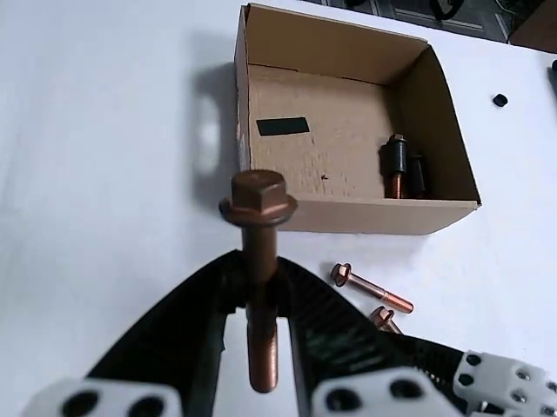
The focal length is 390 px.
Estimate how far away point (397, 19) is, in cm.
196.6
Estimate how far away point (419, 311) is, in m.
0.34
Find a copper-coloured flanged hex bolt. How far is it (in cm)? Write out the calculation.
Position in the image: (341, 274)
Opposite edges: (332, 268), (402, 312)
Span in the image = sqrt((402 - 332)**2 + (312 - 268)**2) = 83 px
True span ~ 7.2 cm
Distance = focal length * true span / span in the image = 390 * 7.2 / 83 = 33.8 cm
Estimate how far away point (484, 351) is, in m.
0.33
